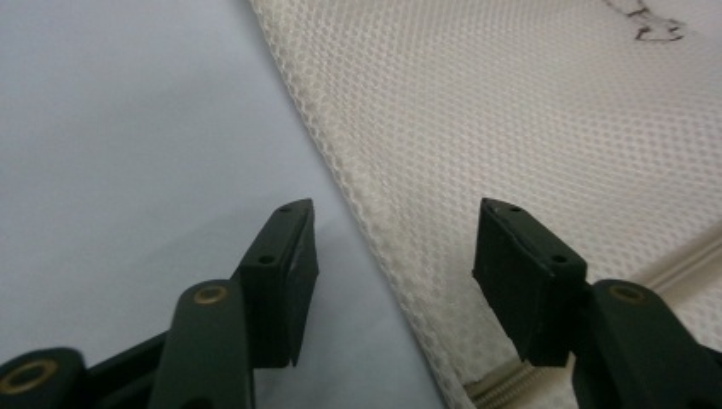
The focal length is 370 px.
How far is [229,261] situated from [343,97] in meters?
0.071

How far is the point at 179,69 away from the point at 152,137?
30mm

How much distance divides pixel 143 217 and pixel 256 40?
0.266 feet

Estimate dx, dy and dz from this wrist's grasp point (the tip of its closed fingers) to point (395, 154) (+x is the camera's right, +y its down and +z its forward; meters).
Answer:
(0.003, -0.026, 0.019)

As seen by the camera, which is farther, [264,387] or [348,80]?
[348,80]

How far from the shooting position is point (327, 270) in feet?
0.324

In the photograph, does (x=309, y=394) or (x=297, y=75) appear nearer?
(x=309, y=394)

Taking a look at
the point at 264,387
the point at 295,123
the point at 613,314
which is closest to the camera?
the point at 613,314

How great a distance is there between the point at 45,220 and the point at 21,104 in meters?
0.042

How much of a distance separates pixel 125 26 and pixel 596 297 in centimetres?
17.0

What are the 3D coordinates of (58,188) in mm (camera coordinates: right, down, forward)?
(-91, -5, 110)

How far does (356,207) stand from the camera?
0.361 ft

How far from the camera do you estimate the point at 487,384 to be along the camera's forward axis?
0.307ft

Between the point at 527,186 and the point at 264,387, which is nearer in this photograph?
the point at 264,387

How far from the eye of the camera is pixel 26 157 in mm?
111

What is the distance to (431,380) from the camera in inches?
3.66

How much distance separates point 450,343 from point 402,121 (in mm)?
83

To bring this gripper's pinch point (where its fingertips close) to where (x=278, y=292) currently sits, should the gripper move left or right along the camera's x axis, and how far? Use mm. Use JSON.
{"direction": "left", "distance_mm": 25}

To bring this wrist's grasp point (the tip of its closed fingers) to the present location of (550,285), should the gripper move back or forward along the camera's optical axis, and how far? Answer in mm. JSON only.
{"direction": "back", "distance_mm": 45}

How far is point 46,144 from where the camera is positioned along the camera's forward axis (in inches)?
4.49

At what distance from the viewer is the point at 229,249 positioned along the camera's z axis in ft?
0.377

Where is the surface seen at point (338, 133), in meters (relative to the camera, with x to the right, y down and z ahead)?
(-0.008, -0.024, 0.125)

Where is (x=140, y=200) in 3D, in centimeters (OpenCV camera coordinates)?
(-6.8, -0.1, 11.4)

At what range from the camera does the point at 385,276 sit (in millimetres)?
102

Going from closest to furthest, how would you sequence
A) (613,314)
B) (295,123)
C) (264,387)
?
1. (613,314)
2. (264,387)
3. (295,123)

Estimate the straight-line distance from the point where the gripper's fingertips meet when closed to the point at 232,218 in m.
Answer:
0.051

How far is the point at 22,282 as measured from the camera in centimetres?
9.9
